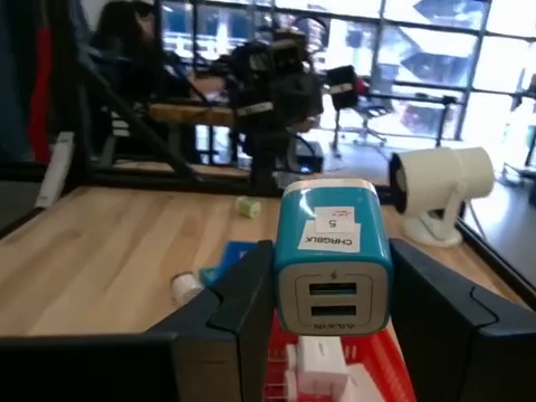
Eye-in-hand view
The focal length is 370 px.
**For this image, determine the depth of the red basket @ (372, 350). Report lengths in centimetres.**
roughly 33.5 cm

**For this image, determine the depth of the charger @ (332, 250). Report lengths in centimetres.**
roughly 9.0 cm

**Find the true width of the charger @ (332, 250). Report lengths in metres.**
roughly 0.028 m

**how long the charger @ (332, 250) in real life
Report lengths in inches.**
roughly 1.8 in

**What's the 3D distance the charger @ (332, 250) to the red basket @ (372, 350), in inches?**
roughly 11.1 in

